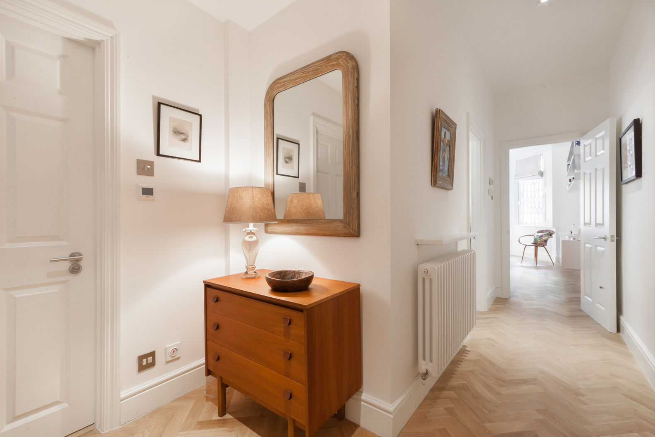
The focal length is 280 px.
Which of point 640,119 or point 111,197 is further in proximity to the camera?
point 640,119

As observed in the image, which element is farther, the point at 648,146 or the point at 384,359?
the point at 648,146

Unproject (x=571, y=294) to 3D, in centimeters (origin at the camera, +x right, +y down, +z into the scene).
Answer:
(362, 113, 421)

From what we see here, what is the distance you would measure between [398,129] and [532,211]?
28.0ft

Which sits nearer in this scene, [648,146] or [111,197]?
[111,197]

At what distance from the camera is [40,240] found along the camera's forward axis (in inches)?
57.1

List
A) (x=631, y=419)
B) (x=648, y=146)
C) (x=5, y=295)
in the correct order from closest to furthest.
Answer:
(x=5, y=295) → (x=631, y=419) → (x=648, y=146)

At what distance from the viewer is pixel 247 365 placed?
1.53 meters

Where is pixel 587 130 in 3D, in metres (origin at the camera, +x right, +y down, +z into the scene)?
(3.30, -1.11, 3.62)

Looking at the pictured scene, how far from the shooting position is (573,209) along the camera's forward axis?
274 inches

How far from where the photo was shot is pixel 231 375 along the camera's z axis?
162 cm

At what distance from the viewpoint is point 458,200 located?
105 inches

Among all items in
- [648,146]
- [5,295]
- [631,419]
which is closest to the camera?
[5,295]

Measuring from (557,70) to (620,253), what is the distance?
232 centimetres

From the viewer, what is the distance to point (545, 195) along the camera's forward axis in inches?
302

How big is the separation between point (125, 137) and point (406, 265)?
72.3 inches

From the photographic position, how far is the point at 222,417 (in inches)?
66.0

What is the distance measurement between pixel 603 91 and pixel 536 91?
0.68 meters

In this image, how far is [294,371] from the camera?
1.32 m

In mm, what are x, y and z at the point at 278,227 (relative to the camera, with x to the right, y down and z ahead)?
(-352, 66, 2036)

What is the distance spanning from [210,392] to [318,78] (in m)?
2.23

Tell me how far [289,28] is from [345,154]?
1122 mm

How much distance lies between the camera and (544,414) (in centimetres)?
169
